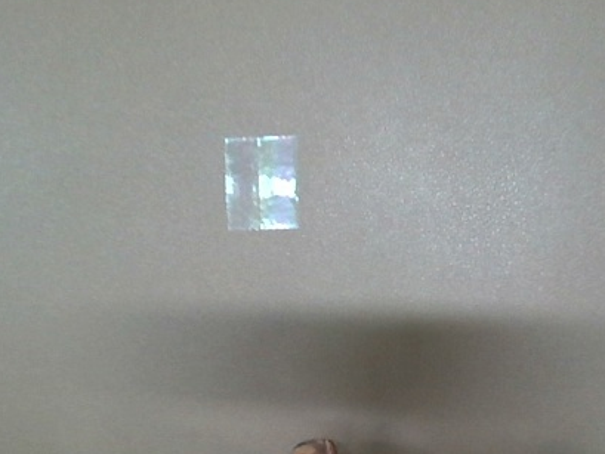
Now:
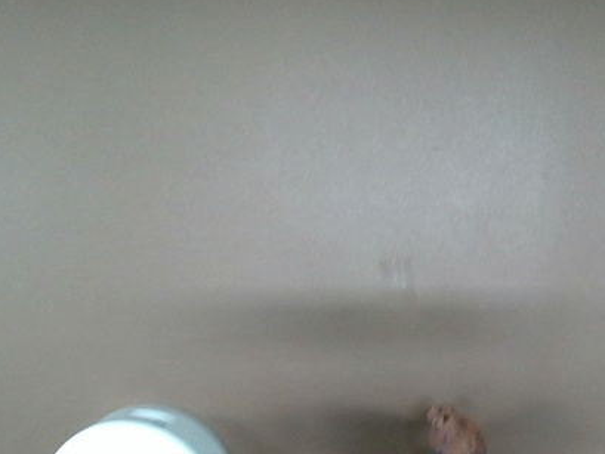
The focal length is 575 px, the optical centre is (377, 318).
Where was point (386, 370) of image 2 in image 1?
[235, 360]
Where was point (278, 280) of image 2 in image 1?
[34, 166]
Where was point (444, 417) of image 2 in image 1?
out of view
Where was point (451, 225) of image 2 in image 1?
[378, 72]
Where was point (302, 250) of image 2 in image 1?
[82, 109]
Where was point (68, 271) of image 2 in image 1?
out of view
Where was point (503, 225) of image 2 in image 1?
[483, 77]
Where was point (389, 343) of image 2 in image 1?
[243, 307]
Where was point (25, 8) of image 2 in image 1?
out of view
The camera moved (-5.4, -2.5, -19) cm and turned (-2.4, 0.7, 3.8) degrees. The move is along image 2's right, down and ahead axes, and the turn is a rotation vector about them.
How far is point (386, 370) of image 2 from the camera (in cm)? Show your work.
Match in image 1: (235, 360)
Lens distortion: small
Without the rotation = (235, 360) rotated by (2.4, -0.7, -3.8) degrees = (230, 346)
Parallax in x = 230 - 386 = -156 px
Pixels from centre = 230 - 377 = -147 px
Depth = (focal length · move right - pixels from centre · move ahead) / parallax = (575 · (-5.4) - (-147) · (-19)) / (-156) = (-3105 - 2793) / (-156) = -5898 / (-156) = 37.8 cm
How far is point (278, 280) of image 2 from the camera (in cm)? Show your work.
Match in image 1: (34, 166)
Lens distortion: small
Without the rotation = (34, 166) rotated by (2.4, -0.7, -3.8) degrees = (10, 163)
Parallax in x = 10 - 278 = -268 px
Pixels from centre = 10 - 377 = -367 px
Depth = (focal length · move right - pixels from centre · move ahead) / parallax = (575 · (-5.4) - (-367) · (-19)) / (-268) = (-3105 - 6973) / (-268) = -10078 / (-268) = 37.6 cm
